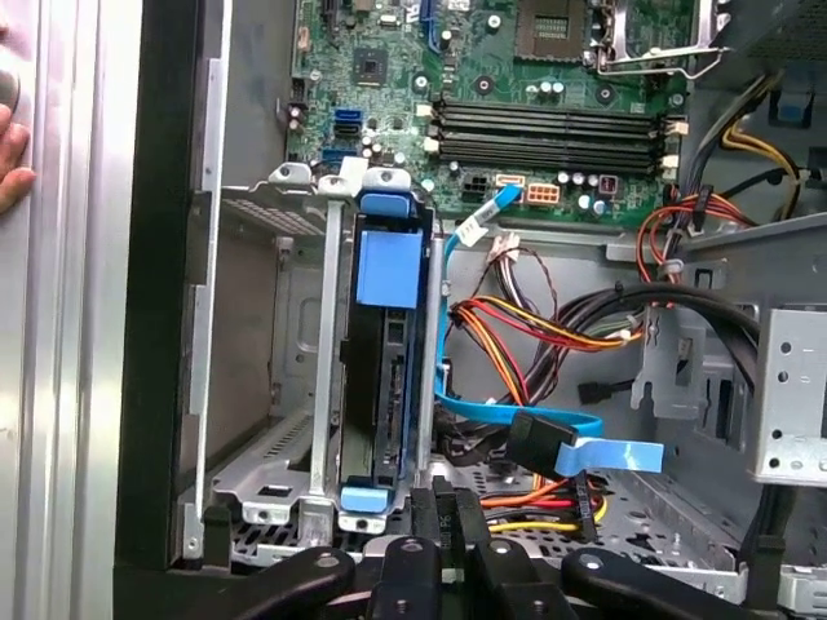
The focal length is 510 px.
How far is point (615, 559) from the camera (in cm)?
10.6
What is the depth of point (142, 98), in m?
0.164
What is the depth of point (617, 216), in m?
0.316
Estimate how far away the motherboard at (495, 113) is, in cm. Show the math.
Physical size ~ 24.0 cm
Endpoints: (288, 113), (681, 113)
Size in pixels = 681 - 288 = 393 px
Depth = focal length * physical size / size in pixels = 510 * 24.0 / 393 = 31.1 cm
